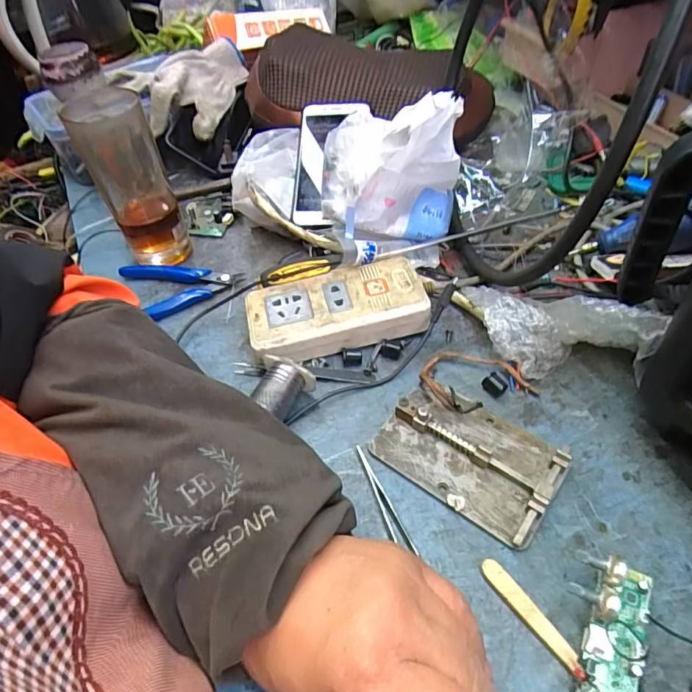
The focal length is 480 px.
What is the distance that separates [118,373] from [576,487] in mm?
298

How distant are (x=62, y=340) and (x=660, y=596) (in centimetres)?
37.3

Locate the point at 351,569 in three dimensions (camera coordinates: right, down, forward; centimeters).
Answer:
(0.3, 10.4, 22.4)

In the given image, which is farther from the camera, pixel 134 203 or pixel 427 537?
pixel 134 203

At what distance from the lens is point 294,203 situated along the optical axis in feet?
1.606

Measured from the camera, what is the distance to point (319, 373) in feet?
1.279

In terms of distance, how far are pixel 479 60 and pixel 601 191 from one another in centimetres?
47.4

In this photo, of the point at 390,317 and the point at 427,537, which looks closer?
the point at 427,537

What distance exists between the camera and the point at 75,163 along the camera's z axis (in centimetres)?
59.5

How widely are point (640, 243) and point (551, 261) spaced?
0.178ft

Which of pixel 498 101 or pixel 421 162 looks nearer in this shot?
pixel 421 162

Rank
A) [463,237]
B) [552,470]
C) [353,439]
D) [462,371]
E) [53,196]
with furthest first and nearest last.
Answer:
1. [53,196]
2. [463,237]
3. [462,371]
4. [353,439]
5. [552,470]

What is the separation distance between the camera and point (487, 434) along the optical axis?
0.343 metres

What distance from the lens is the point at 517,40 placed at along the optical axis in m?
0.570

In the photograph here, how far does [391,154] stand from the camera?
15.83 inches

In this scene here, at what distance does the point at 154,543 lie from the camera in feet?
0.730

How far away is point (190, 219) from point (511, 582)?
1.521 feet

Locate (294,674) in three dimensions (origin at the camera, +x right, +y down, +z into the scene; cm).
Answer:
(-2.2, 13.9, 20.2)

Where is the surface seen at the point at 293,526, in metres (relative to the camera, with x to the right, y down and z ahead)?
(-0.025, 0.086, 0.228)

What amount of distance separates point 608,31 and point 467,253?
0.309 metres

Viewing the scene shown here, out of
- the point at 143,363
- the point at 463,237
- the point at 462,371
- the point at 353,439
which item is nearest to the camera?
the point at 143,363

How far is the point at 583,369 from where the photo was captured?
1.247ft

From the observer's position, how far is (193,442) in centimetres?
24.7
